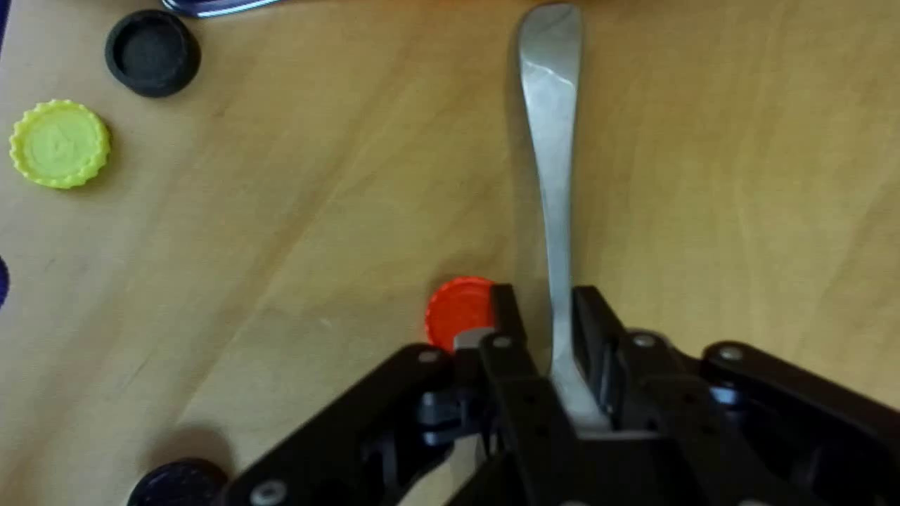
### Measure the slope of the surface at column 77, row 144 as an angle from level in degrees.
1°

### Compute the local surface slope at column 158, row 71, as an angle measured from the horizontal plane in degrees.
3°

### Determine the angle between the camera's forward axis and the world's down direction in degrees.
10°

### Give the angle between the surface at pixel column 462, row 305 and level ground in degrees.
14°

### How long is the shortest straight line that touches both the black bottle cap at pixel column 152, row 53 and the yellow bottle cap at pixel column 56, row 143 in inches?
0.6 inches

